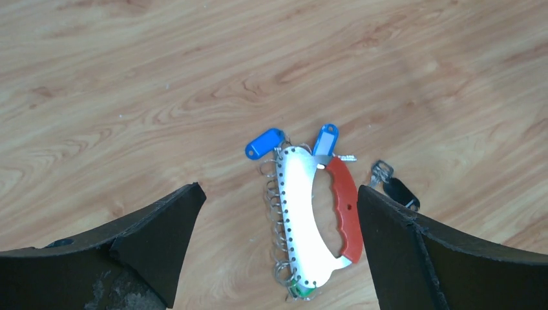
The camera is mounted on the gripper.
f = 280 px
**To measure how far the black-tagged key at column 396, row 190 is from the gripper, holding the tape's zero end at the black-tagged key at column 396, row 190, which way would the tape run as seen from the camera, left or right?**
left

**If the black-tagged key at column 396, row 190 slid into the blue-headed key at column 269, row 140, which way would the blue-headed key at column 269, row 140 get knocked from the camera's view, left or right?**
left

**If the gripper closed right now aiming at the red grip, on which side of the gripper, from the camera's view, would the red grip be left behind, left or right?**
right

